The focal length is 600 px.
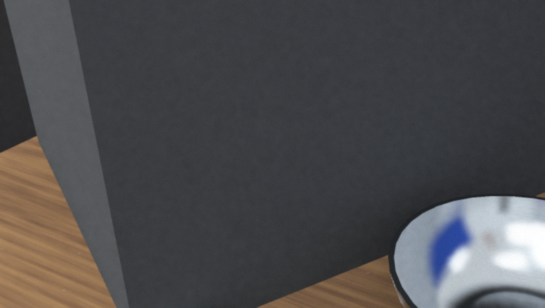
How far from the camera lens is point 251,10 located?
264 mm

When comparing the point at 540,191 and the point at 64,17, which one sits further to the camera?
the point at 540,191

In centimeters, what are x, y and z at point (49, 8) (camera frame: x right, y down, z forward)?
(-10.2, -6.7, 27.6)

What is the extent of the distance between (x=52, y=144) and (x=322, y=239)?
0.215 metres

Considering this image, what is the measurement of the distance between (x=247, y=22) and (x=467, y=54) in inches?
5.55

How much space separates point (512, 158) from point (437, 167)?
67 mm

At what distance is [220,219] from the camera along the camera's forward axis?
300mm

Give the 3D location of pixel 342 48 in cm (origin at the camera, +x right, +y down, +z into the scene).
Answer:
(3.4, -5.2, 29.6)

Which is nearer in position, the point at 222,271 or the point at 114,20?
the point at 114,20

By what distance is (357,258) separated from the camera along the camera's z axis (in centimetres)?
36.1

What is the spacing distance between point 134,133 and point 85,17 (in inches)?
2.10

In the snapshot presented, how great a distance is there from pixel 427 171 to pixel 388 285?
2.82 inches

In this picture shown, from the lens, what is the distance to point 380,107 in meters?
0.323

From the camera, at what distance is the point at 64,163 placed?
0.392 metres

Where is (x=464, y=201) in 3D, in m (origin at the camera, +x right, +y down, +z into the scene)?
(0.111, 0.028, 0.348)

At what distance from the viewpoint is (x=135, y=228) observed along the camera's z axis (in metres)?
0.279

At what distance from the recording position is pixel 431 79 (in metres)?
0.333

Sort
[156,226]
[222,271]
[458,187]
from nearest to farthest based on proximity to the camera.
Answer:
[156,226] < [222,271] < [458,187]

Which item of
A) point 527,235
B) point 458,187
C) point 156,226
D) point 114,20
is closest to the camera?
point 114,20

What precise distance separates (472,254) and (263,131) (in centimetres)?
14.8

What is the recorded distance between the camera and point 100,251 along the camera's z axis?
1.115 feet

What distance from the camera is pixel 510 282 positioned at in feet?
1.112

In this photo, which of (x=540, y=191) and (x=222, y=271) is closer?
(x=222, y=271)
